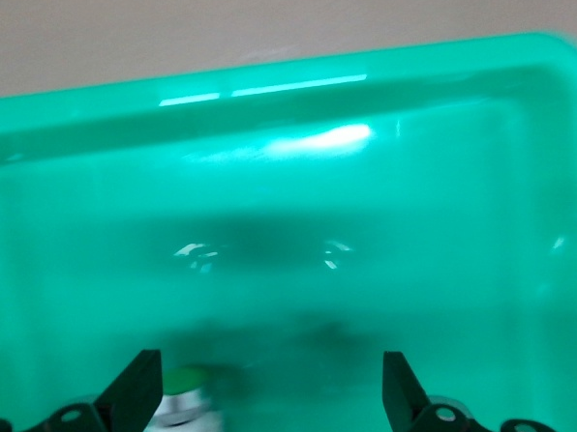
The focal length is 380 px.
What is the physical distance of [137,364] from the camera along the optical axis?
5.33 inches

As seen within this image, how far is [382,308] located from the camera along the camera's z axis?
20.5 centimetres

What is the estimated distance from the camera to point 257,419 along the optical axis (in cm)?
20.8

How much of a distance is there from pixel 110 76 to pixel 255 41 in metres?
0.074

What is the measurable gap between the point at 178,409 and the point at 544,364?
20.3 centimetres

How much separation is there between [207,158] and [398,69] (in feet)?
0.332

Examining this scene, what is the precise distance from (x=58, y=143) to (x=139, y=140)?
0.037 meters

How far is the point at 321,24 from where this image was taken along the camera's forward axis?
0.620 ft

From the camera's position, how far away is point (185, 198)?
194 mm

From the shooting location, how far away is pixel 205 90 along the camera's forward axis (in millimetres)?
165

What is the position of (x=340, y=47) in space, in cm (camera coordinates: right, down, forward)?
(2.6, -8.6, 19.0)

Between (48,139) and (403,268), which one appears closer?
(48,139)

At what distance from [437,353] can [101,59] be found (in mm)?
236

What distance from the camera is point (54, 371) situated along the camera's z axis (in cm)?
19.9

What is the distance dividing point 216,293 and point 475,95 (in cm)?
17.2

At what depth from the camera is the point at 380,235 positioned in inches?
7.92

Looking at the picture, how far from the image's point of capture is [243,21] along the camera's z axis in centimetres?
18.7

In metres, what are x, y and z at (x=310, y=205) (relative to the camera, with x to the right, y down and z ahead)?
(0.012, -0.006, 0.198)

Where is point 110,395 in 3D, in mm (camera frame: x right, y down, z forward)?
(-55, 56, 117)

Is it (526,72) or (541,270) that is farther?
(541,270)

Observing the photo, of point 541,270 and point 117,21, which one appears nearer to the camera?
point 117,21
